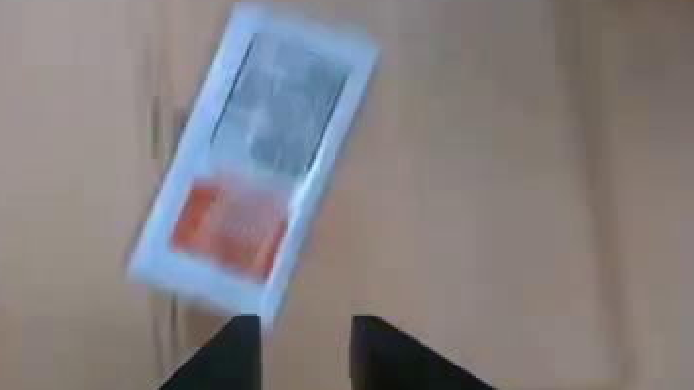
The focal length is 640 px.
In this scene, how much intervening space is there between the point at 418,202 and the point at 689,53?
0.207ft

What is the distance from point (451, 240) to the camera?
0.442 feet

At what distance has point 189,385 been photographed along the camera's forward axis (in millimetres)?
74

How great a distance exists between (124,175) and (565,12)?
3.95 inches

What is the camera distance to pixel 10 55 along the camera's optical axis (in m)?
0.139

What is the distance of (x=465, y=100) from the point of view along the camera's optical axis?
0.139m

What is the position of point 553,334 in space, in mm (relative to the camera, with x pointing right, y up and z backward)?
(41, -28, -133)

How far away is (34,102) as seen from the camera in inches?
5.39

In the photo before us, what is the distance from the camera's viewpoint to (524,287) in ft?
0.439

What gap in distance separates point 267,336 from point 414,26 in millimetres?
73

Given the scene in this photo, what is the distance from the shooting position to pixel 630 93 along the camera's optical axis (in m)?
0.141

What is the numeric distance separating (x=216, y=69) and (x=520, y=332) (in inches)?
3.33

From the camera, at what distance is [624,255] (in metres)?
0.136

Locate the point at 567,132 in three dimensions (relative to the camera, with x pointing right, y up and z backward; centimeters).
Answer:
(4.4, 1.3, -13.9)

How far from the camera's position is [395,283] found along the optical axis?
13.3 cm

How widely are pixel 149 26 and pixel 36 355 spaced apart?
0.078 m

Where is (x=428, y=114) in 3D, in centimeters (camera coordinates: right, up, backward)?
(1.6, 1.7, -13.8)

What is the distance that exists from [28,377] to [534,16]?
0.134 metres
